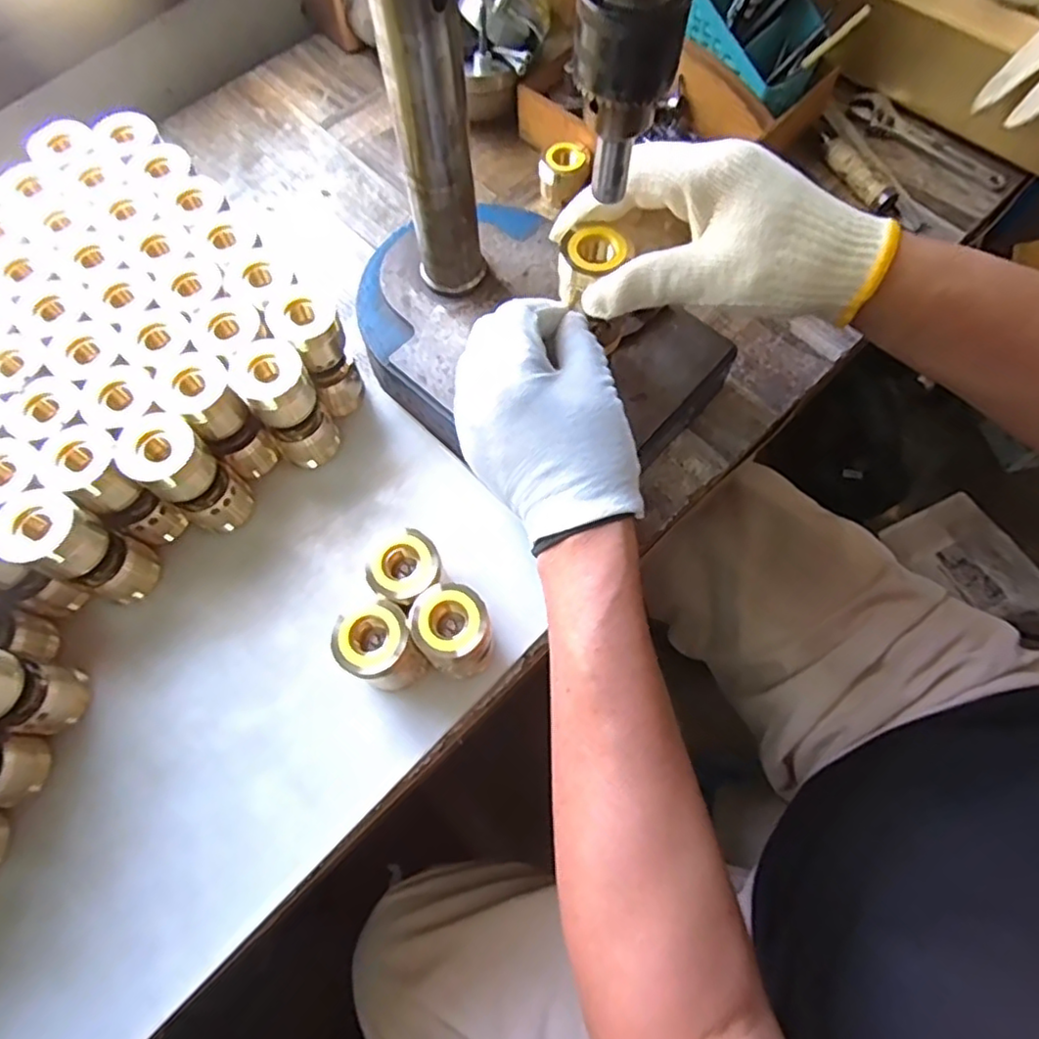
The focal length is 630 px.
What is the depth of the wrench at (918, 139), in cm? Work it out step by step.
Edge pixels: (853, 96), (998, 192)
Real size across the line of sight ≈ 15.0 cm
Size in pixels = √((998 − 853)² + (192 − 96)²) = 174 px
Distance = focal length × real size ÷ size in pixels = 630 × 15.0 ÷ 174 = 54.3 cm
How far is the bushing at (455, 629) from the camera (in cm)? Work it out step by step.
Edge pixels: (453, 582), (453, 676)
Real size across the line of sight ≈ 5.4 cm
Size in pixels = 676 − 582 = 94 px
Distance = focal length × real size ÷ size in pixels = 630 × 5.4 ÷ 94 = 36.2 cm
